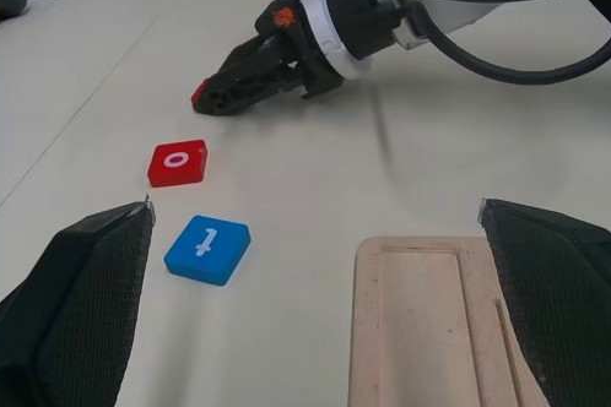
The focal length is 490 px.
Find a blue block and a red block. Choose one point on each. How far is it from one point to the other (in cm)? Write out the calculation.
Blue block: pixel (207, 251), depth: about 22.7 cm
Red block: pixel (177, 164), depth: about 28.9 cm
Difference in the image plane: about 5.0 cm
Depth difference = 28.9 - 22.7 = 6.2 cm
Total distance = sqrt(difference in the image plane^2 + depth difference^2) = sqrt(5.0^2 + 6.2^2) = 8.0 cm
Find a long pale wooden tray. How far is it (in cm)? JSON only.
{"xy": [444, 385], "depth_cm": 16.3}
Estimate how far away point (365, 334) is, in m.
0.183
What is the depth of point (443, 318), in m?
0.184
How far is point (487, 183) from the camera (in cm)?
24.4
